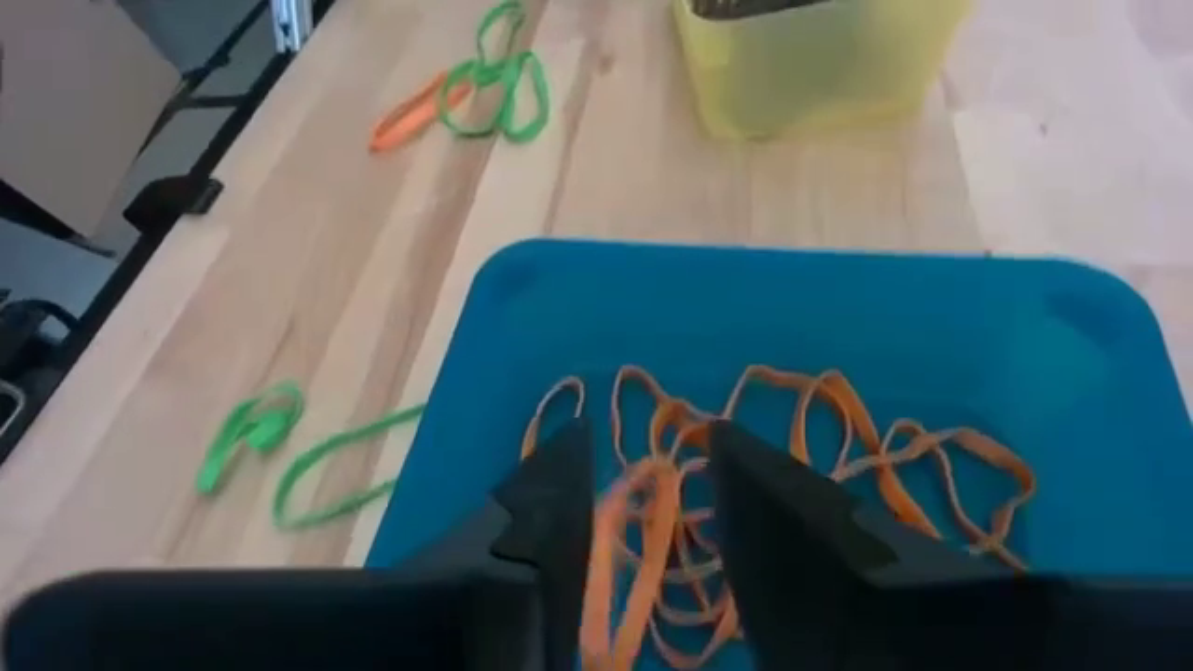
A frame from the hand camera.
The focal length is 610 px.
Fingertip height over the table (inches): 4.2
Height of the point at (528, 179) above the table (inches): 0.0
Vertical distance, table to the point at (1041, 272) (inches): 2.5
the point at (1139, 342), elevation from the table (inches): 2.5
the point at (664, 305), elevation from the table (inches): 1.8
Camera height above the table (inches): 8.2
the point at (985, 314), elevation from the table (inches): 2.0
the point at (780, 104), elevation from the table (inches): 0.7
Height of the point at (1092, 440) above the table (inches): 1.5
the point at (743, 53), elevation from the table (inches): 2.0
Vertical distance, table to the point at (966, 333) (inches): 1.8
